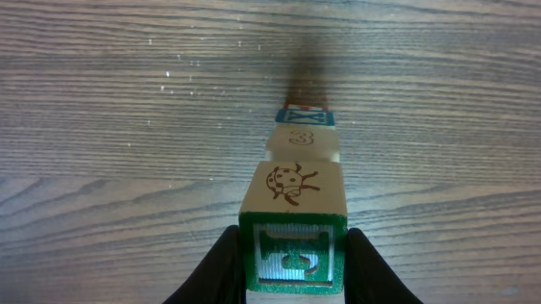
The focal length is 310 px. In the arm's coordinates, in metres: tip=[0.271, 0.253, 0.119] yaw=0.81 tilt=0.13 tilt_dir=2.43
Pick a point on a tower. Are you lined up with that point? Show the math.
Tower: at (292, 189)
Where the gripper would land: (304, 244)
Error right in the image ≈ -0.003 m
Error up in the image ≈ 0.016 m
Image right, in the arm's axes = (cos(yaw), sin(yaw)) = (cos(0.81), sin(0.81)) = (0.689, 0.724)
Image up, in the arm's axes = (-sin(yaw), cos(yaw)) = (-0.724, 0.689)
Move = error right * image right + error up * image up = -0.003 * (0.689, 0.724) + 0.016 * (-0.724, 0.689) = (-0.014, 0.009) m
Goal = tip + move = (0.271, 0.253) + (-0.014, 0.009) = (0.257, 0.262) m
Length of the move = sqrt((-0.014)^2 + 0.009^2) = 0.017 m
Lined up (within 0.02 m)? 0.017 < 0.02, so yes
